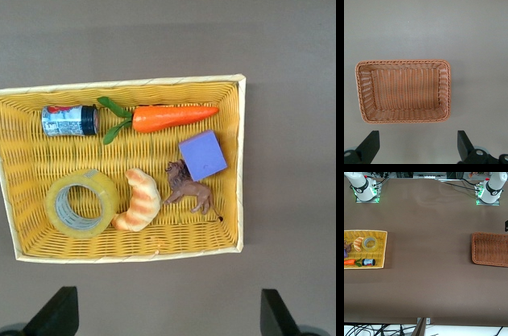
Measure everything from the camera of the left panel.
### Looking at the picture, what's the actual width of the tape at (107, 198), in cm? A rough figure will do.
11

### how far apart the tape at (107, 198) and the yellow wicker basket at (119, 83)
I need it in cm. A rough figure will do.
18

### Please report the distance between the lens and the yellow wicker basket at (119, 83). I need it in cm. A rough figure will do.
46

### How far off is the tape at (107, 198) from whoever took this picture, in cm? A rough figure will do.
51

